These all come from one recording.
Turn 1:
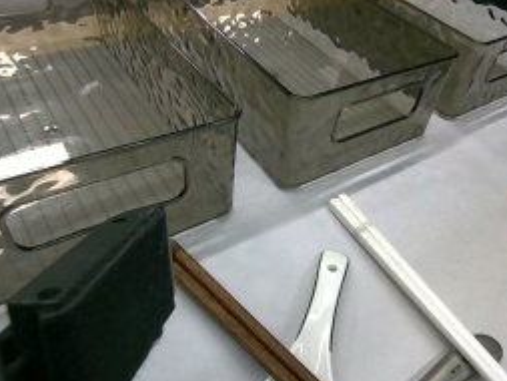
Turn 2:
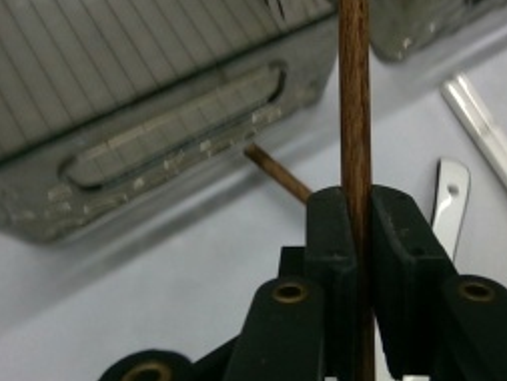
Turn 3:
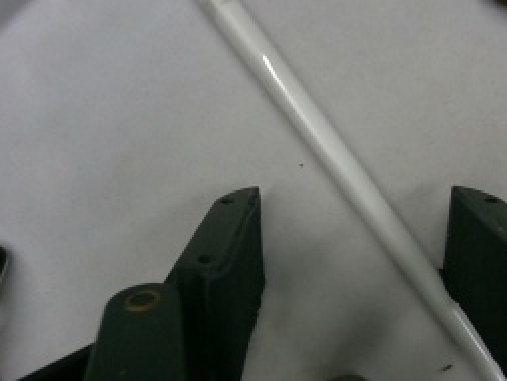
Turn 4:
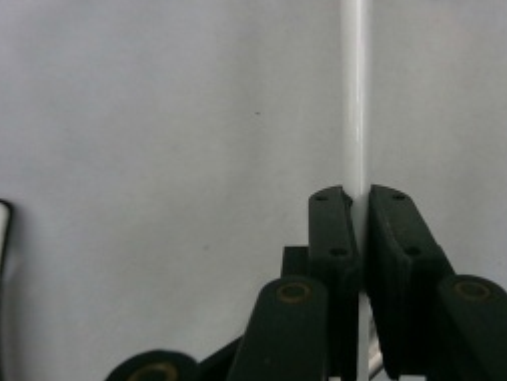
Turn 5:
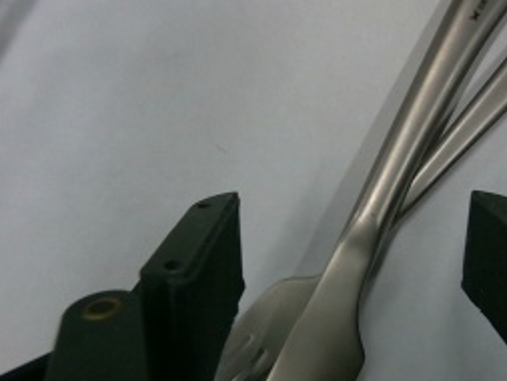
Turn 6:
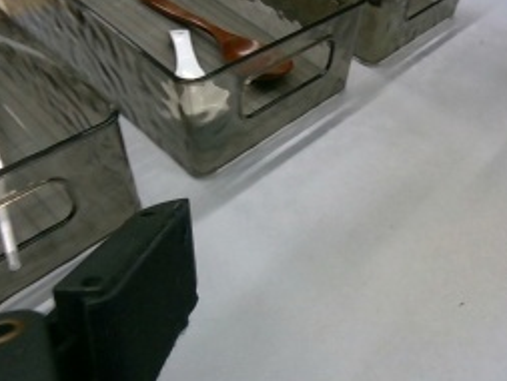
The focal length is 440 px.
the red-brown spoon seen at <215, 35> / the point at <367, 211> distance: 197 mm.
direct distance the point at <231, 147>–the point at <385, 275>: 124 mm.
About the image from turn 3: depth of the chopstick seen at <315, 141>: 110 mm.
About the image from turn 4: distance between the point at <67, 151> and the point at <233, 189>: 50 mm.
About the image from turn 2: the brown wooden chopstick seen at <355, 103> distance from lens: 93 mm.
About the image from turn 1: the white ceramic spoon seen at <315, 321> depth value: 221 mm.
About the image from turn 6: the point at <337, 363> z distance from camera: 211 mm.
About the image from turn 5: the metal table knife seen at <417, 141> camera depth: 123 mm.
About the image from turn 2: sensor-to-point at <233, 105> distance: 166 mm.
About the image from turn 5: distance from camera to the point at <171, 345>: 71 mm.
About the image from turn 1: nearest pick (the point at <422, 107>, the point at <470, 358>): The point at <470, 358>.
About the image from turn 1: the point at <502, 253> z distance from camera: 271 mm.
